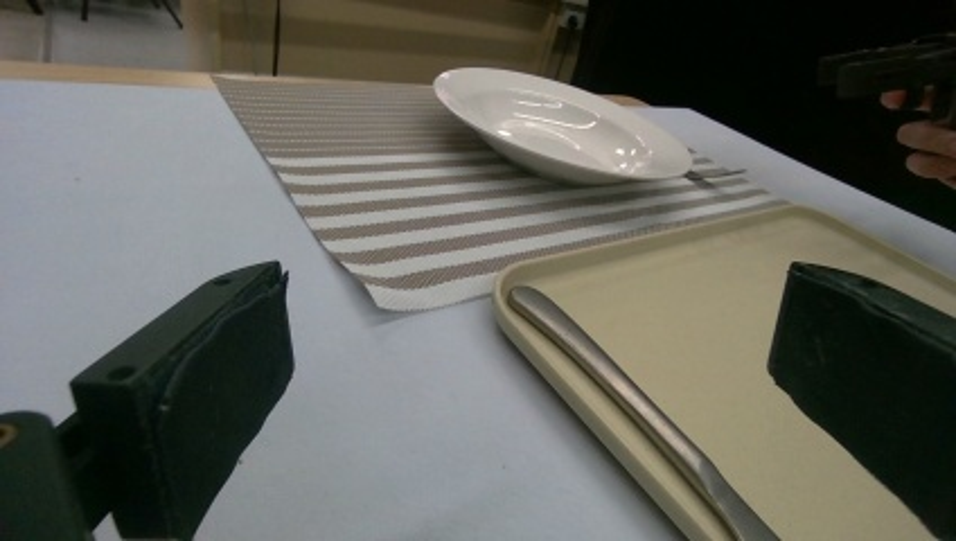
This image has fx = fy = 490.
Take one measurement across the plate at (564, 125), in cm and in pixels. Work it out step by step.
Real size ≈ 19.7 cm
Opposite edges: (434, 89), (686, 173)
Size in pixels = sqrt((686 - 434)^2 + (173 - 89)^2) = 266 px
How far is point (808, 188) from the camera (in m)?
0.535
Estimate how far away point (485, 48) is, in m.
1.771
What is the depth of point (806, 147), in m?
1.073
